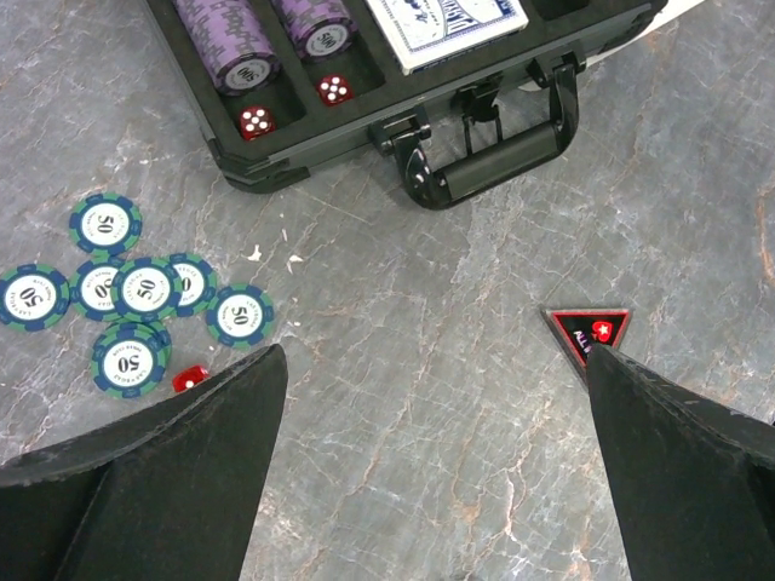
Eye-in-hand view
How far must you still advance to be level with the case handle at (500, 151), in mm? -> About 217 millimetres, forward only.
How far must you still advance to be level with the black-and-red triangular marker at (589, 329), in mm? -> About 130 millimetres, forward only.
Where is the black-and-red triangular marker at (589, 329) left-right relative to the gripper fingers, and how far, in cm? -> From here, 10.4 centimetres to the right.
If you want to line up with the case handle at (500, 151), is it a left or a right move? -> Right, judging by the image.
